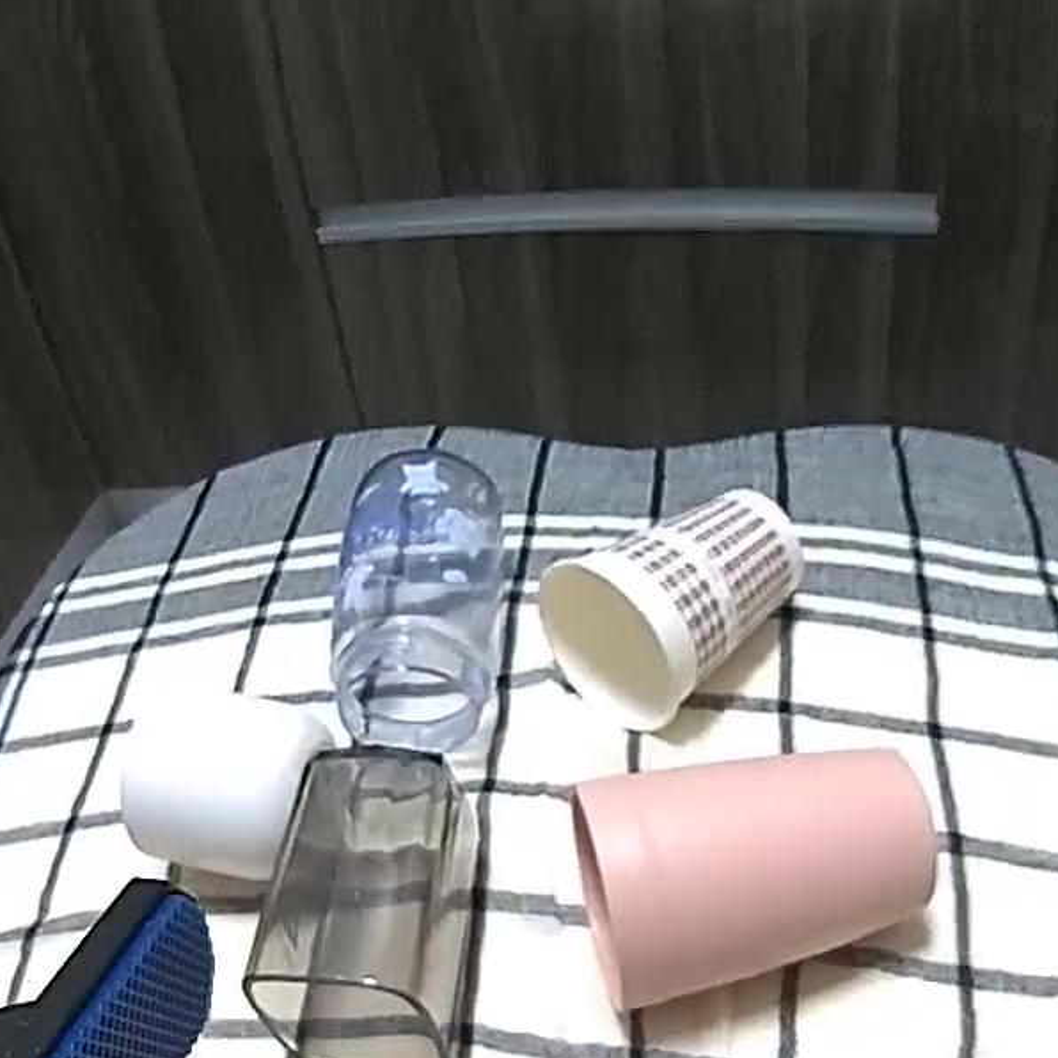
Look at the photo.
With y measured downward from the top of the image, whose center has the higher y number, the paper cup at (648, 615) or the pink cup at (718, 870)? the pink cup
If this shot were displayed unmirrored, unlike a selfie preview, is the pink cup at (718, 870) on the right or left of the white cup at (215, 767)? right
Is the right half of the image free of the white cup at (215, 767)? yes
